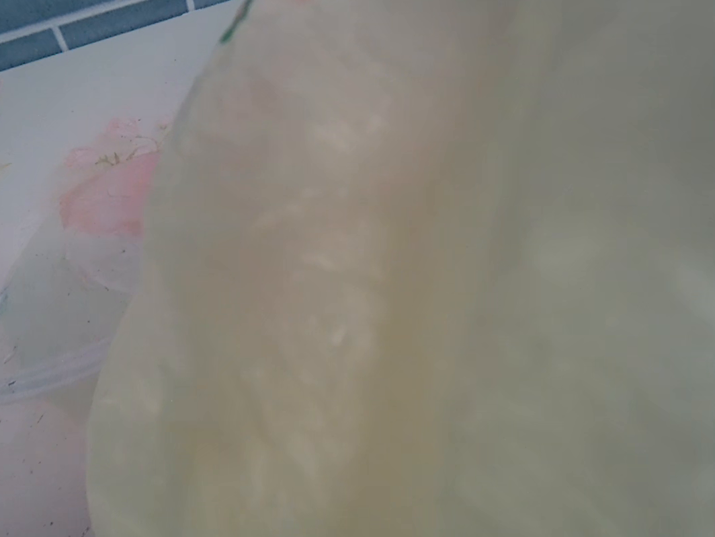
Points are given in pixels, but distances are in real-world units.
[INFO] measured distance the point at 7,527 to the point at 107,301: 12.6 centimetres
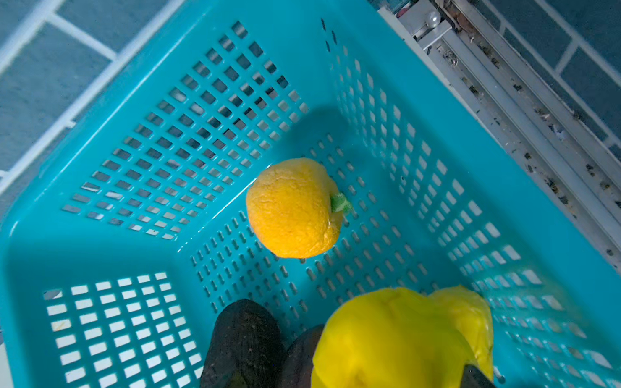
[INFO] measured distance the point at 346,9 to the point at 264,220: 11.2 centimetres
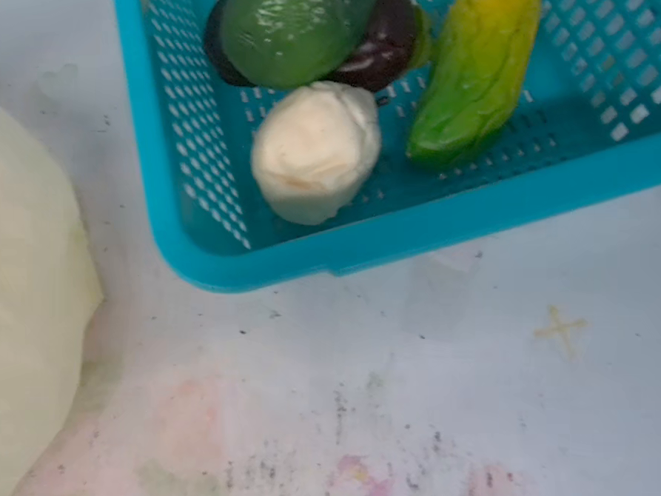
[INFO] measured distance the point at 550,61 to the point at 126,153: 27.2 centimetres
